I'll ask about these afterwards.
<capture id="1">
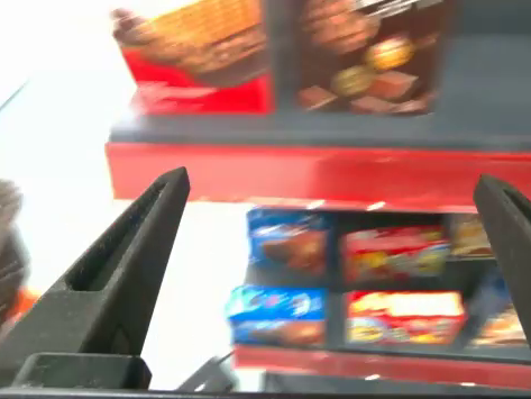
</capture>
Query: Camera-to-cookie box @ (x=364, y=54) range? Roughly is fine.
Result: Estimated at 21cm.
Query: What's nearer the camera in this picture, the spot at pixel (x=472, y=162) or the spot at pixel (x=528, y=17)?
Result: Should be the spot at pixel (x=472, y=162).
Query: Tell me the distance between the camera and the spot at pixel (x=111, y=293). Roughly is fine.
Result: 8cm.
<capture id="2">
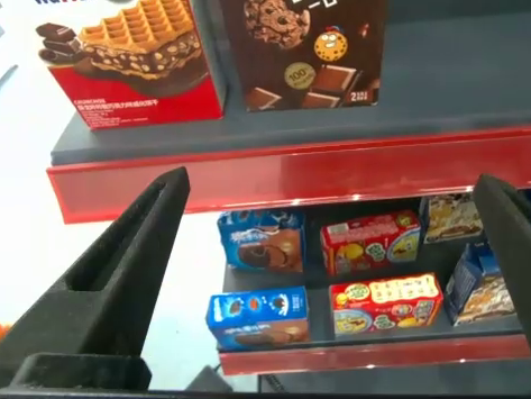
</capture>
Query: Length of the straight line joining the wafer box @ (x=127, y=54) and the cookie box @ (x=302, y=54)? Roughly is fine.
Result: 10cm
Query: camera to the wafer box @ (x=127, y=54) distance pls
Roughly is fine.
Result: The wafer box @ (x=127, y=54) sits about 21cm away.
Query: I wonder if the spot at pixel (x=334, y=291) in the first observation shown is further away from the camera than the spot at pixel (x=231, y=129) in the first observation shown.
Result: Yes.
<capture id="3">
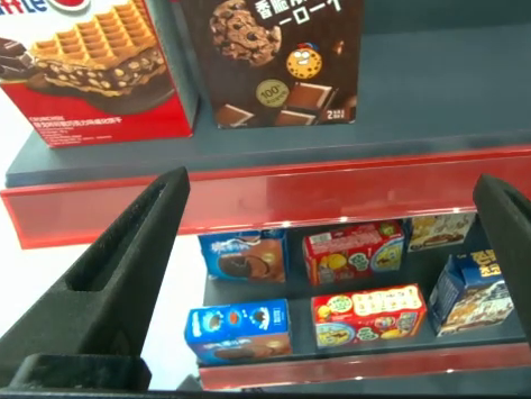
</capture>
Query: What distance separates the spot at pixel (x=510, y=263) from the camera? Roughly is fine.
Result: I'd say 10cm.
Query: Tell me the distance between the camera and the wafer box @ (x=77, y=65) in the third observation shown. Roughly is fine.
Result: About 20cm.
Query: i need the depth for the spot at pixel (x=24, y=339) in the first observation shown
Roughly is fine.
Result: I'd estimate 7cm.
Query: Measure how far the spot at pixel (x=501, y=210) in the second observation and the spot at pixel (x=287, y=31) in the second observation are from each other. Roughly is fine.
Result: My estimate is 15cm.
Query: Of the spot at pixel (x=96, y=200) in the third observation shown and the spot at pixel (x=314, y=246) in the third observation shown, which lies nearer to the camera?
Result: The closer one is the spot at pixel (x=96, y=200) in the third observation shown.
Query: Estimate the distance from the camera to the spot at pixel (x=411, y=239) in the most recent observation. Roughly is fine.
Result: 55cm, roughly.
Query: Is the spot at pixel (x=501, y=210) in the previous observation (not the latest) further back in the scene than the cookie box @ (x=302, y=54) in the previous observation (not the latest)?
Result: No.
